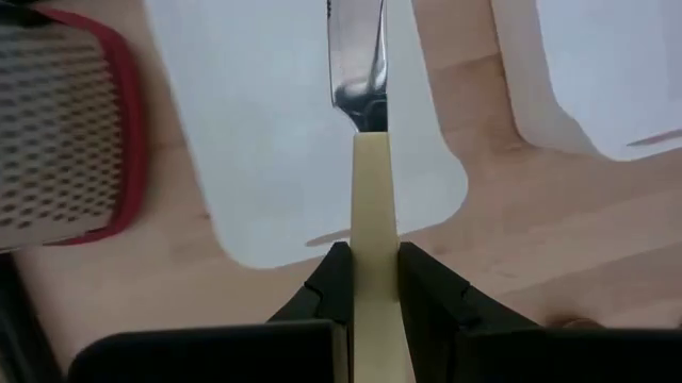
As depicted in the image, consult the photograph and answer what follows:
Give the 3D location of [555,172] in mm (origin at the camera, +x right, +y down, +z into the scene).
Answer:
(163, -17, 264)

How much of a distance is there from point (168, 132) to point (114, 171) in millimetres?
48

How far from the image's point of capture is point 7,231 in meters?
0.161

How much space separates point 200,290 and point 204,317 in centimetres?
2.2

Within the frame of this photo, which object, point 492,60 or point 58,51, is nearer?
point 58,51

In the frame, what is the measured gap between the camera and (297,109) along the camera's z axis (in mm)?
204

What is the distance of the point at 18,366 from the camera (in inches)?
9.93

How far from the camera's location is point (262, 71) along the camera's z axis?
20.8 cm

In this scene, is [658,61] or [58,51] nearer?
[58,51]

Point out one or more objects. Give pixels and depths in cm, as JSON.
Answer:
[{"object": "white bin", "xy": [266, 117], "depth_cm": 19.7}, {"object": "held knife", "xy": [371, 182], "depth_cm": 10.1}]

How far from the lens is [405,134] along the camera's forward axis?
19.7 centimetres

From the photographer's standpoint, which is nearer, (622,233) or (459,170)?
(459,170)

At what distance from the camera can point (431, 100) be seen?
200 mm

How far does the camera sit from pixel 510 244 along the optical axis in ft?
0.889

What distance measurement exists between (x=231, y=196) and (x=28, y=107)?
0.107m

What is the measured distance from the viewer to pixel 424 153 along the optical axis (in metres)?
0.196

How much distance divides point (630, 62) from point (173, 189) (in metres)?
0.317

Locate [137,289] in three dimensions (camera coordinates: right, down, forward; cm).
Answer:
(-16.0, 7.4, 26.6)
